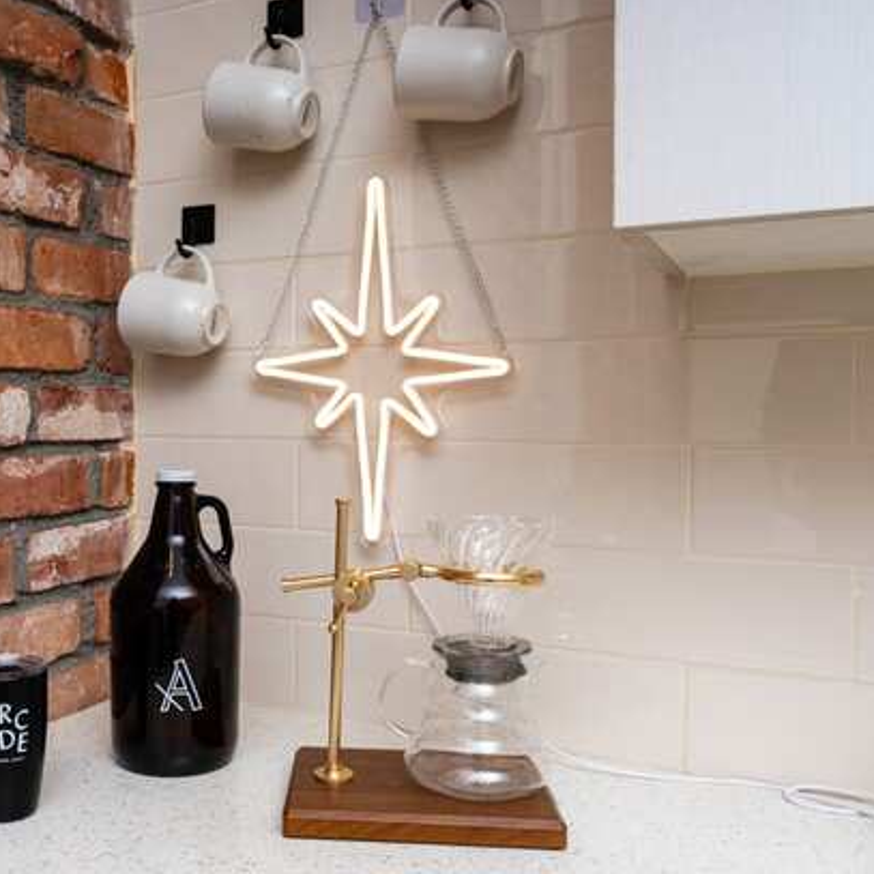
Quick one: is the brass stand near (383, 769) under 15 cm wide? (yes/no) No
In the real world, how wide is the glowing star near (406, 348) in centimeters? 26 cm
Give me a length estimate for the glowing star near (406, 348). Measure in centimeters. 37 cm
